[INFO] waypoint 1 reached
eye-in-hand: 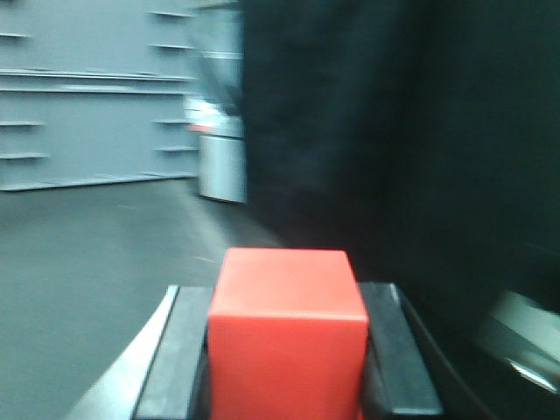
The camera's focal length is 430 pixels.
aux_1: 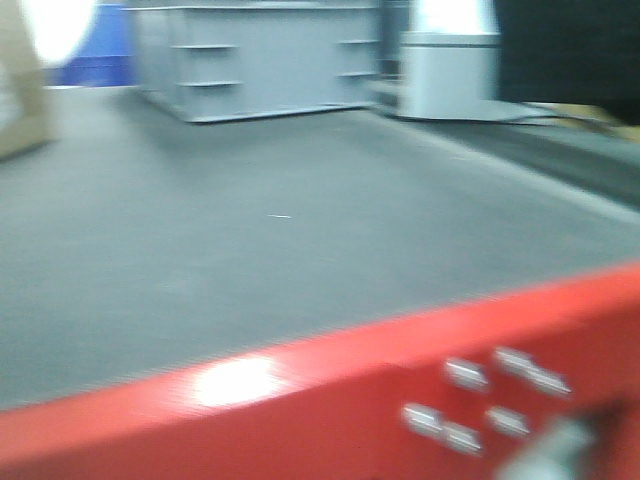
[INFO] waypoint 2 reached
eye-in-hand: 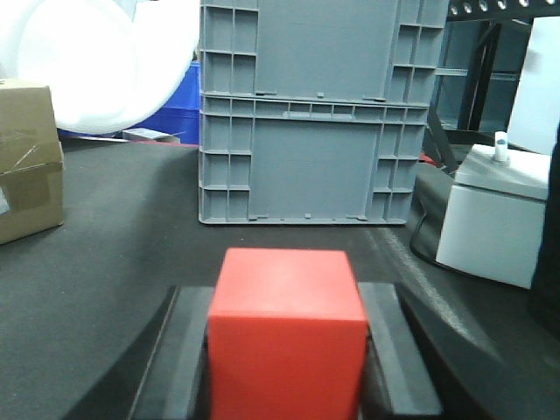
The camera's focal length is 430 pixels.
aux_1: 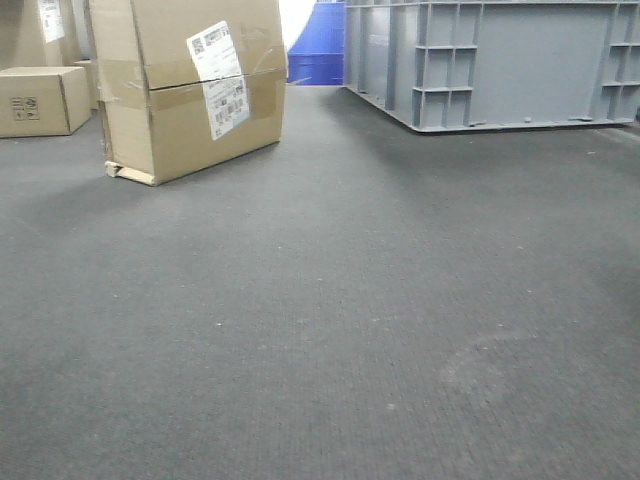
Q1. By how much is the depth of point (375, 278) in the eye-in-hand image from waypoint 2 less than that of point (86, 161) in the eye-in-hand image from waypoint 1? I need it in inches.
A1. 15.2

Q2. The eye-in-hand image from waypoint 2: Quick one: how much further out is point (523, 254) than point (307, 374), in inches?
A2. 20.7

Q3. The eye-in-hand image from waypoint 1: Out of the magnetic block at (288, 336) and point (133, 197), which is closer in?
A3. magnetic block at (288, 336)

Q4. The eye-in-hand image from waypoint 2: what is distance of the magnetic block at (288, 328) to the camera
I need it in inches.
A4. 3.5

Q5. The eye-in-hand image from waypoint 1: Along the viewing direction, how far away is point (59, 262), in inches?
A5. 25.9

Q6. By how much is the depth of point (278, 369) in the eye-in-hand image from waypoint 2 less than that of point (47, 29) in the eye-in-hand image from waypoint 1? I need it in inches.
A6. 41.8

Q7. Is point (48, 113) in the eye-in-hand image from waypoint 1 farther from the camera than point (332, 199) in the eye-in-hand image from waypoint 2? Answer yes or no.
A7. yes

